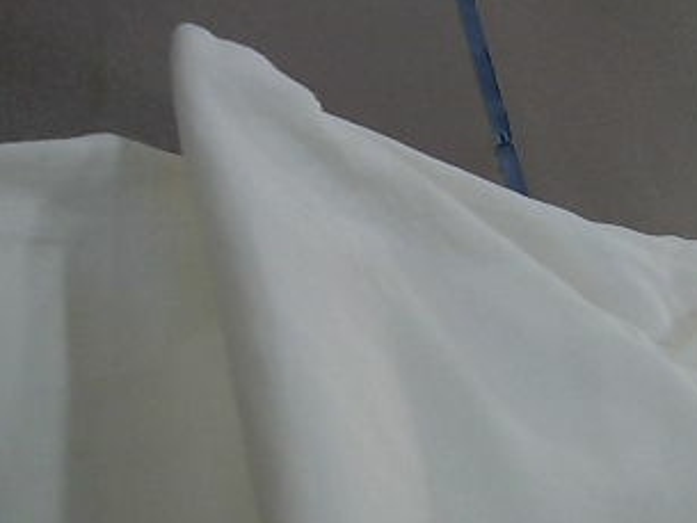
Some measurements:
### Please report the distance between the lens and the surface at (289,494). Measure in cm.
I'd say 18.6 cm.

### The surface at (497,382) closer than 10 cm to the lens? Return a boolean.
False

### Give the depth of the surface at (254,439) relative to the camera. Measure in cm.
19.3 cm from the camera.

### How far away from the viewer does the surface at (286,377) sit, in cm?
Somewhere near 20.1 cm.

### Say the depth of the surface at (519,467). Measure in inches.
I'd estimate 9.9 in.

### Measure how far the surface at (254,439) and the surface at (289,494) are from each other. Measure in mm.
13 mm or so.

